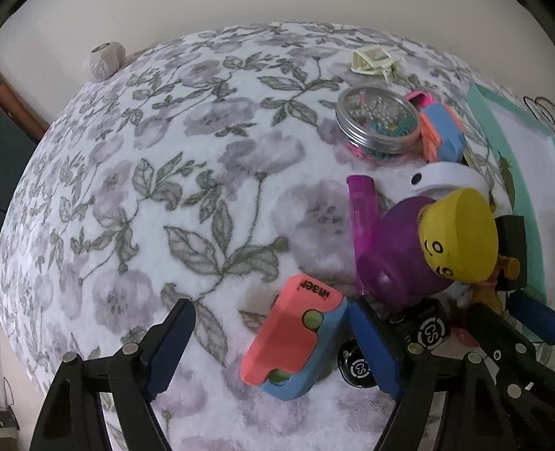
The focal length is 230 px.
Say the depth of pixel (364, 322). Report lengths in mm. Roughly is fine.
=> In this image, the depth of pixel (364, 322) is roughly 90 millimetres.
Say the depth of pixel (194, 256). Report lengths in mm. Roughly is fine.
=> In this image, the depth of pixel (194, 256) is roughly 150 millimetres.
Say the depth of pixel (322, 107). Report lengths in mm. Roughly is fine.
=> In this image, the depth of pixel (322, 107) is roughly 190 millimetres.
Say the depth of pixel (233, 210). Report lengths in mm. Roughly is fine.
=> In this image, the depth of pixel (233, 210) is roughly 160 millimetres.
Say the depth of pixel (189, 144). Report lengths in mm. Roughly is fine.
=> In this image, the depth of pixel (189, 144) is roughly 192 millimetres.
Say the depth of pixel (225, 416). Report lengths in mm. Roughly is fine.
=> In this image, the depth of pixel (225, 416) is roughly 107 millimetres.
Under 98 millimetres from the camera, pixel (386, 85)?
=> no
